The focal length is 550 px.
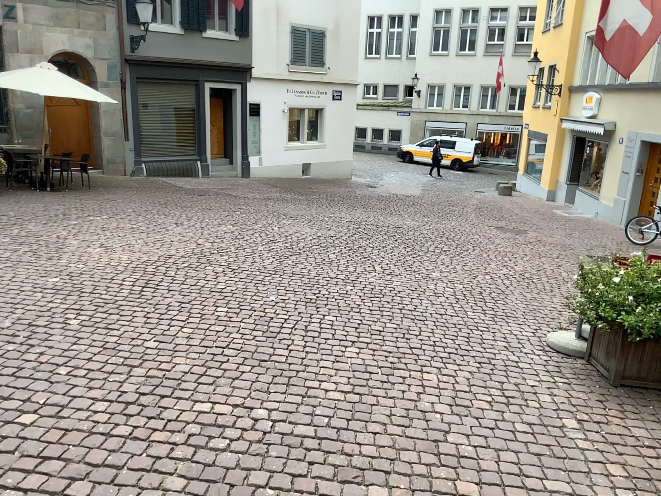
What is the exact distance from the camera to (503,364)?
4.00 metres

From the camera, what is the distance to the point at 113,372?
10.8 ft

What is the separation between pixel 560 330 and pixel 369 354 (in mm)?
1939

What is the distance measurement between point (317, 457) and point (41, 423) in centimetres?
135

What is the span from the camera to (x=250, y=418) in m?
2.89

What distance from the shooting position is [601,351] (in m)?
4.06

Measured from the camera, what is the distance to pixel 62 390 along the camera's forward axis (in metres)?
3.01

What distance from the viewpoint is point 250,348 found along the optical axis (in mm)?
3848

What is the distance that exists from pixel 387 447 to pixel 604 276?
88.5 inches

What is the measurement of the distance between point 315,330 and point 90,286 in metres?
2.13

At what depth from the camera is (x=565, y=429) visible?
3.09 meters

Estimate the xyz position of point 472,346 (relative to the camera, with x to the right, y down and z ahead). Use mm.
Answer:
(1155, 767, 4316)

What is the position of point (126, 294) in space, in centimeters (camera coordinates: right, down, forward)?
(-173, 40, 479)

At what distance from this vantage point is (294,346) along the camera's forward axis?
3967 mm

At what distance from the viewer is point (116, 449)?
2506mm

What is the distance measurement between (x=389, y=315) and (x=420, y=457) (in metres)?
2.27

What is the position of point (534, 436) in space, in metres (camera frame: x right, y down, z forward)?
(1.13, 1.02, 2.97)
